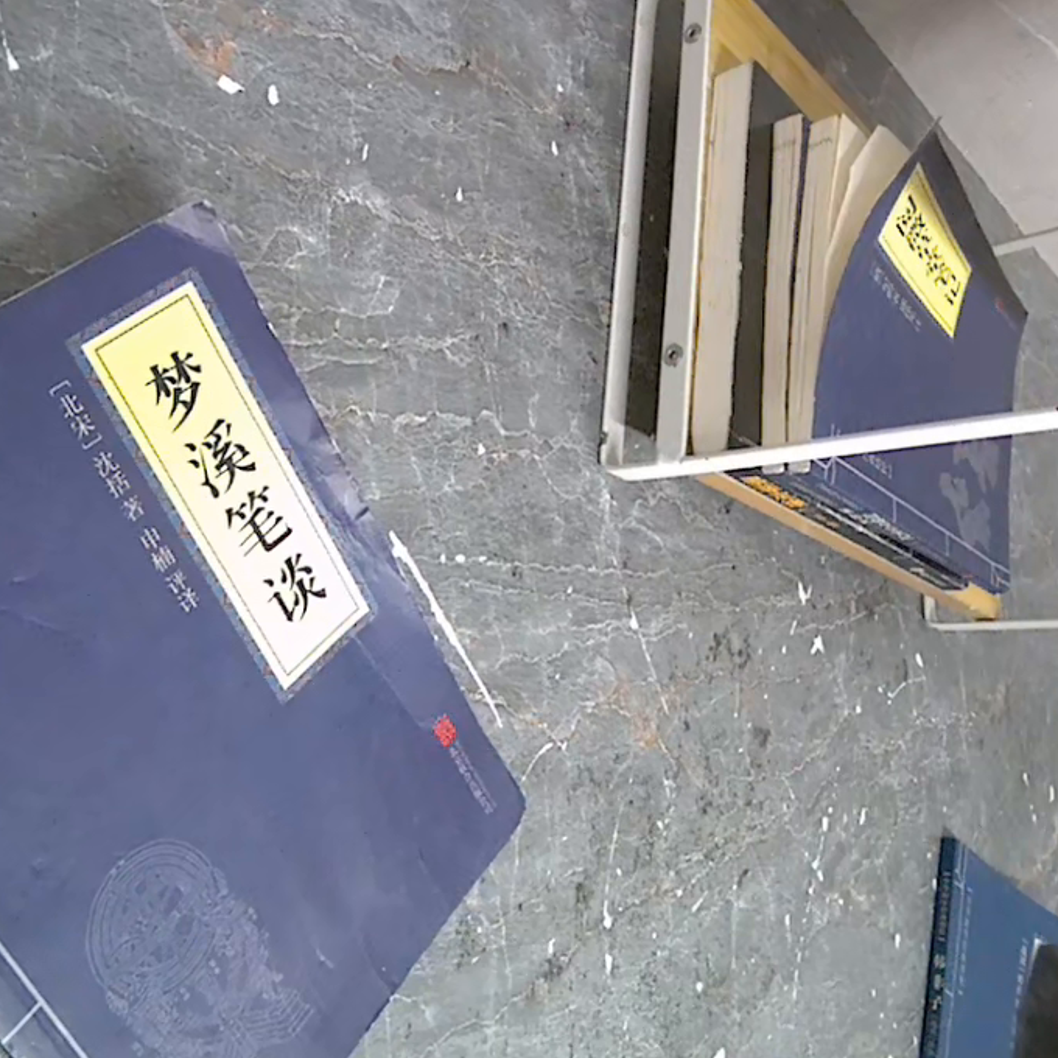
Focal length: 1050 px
With x increasing rightward, is the step dx from the yellow label @ (189, 408) to the image centre positive?
Yes
Suppose a haze effect is added that grows stronger toward the top of the picture; which of the navy book @ (44, 602) or the yellow label @ (189, 408) looks hazier?
The yellow label
Which would take less wrapping paper to cover completely, the yellow label @ (189, 408) or the navy book @ (44, 602)?
The yellow label
False or true: the yellow label @ (189, 408) is not smaller than the navy book @ (44, 602) in real life?
False
